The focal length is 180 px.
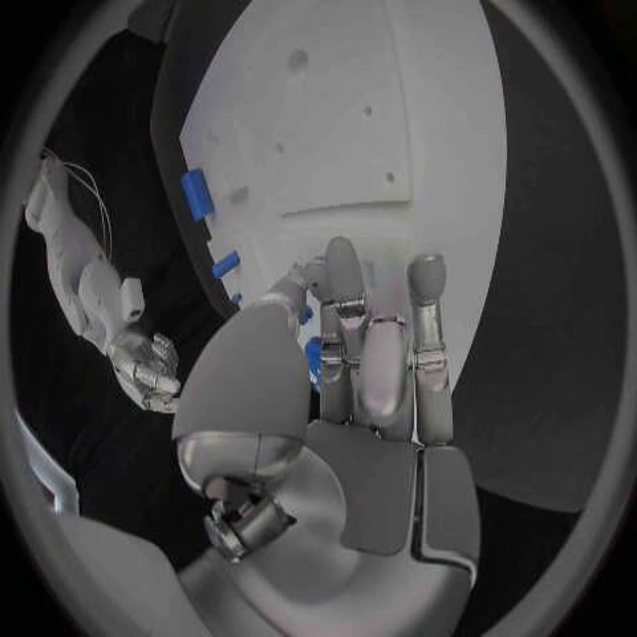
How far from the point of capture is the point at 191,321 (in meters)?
1.059

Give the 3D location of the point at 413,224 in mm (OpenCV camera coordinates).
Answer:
(54, -44, 93)

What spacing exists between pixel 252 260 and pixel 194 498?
70.4 centimetres

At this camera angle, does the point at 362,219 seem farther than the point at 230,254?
No

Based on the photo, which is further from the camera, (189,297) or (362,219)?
(189,297)

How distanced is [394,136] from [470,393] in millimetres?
166

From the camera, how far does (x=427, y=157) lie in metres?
0.070

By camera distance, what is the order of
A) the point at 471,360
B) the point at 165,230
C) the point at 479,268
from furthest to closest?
the point at 165,230 → the point at 471,360 → the point at 479,268

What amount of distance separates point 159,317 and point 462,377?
132.6 centimetres

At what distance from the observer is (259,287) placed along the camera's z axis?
22.7cm

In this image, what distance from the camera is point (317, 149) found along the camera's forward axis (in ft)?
0.318

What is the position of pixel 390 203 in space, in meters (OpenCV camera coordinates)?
(0.042, -0.055, 0.095)

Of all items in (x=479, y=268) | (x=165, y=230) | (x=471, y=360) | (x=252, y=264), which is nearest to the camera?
(x=479, y=268)

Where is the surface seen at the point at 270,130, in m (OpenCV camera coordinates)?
(-0.039, -0.118, 0.109)

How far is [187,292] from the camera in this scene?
3.249 feet

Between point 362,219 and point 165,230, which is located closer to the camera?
point 362,219

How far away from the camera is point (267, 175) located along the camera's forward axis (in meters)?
0.134

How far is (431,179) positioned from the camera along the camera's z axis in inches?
2.92

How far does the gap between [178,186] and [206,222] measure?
0.496 feet

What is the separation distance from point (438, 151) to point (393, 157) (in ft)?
0.079

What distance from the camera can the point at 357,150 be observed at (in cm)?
8.5

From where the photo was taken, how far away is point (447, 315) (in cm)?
10.5

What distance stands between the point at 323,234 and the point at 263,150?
0.080 metres
